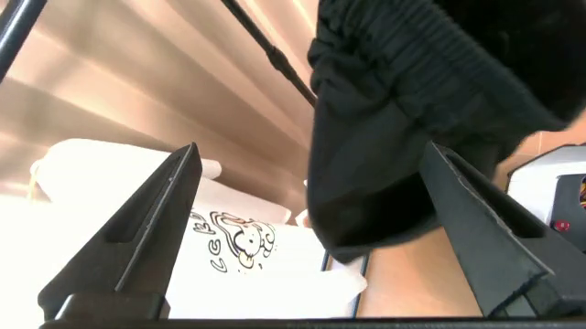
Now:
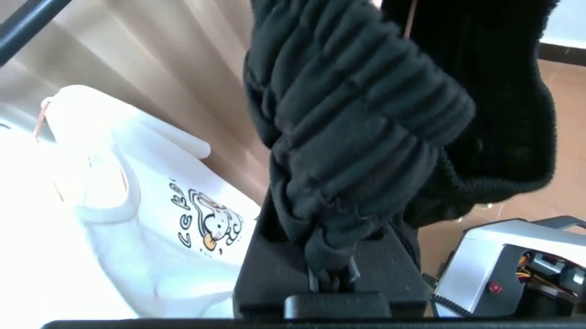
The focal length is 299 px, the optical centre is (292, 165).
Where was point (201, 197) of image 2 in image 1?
[225, 217]
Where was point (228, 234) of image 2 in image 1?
[263, 246]
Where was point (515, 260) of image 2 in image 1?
[575, 190]
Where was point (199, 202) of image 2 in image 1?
[223, 223]
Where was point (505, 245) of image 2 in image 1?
[560, 177]
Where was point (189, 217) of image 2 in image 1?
[217, 240]
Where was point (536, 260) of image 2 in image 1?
out of view
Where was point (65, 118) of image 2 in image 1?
[61, 176]
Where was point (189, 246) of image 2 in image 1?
[225, 271]
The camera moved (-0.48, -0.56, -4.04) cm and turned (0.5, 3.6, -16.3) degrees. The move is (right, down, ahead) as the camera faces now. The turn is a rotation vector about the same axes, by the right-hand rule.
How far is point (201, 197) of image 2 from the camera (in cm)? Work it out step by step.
Match in image 1: (225, 217)
Lens distortion: small
Corrected for the turn = (225, 217) rotated by (-0.5, -3.6, 16.3) degrees = (193, 197)
Shift in x = 193 - 201 = -8 px, too small to triangulate
Estimated depth ≈ 65.4 cm
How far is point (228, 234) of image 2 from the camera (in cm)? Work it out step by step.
Match in image 1: (263, 246)
Lens distortion: small
Corrected for the turn = (263, 246) rotated by (-0.5, -3.6, 16.3) degrees = (222, 235)
Shift in x = 222 - 228 = -6 px, too small to triangulate
Estimated depth ≈ 67.0 cm
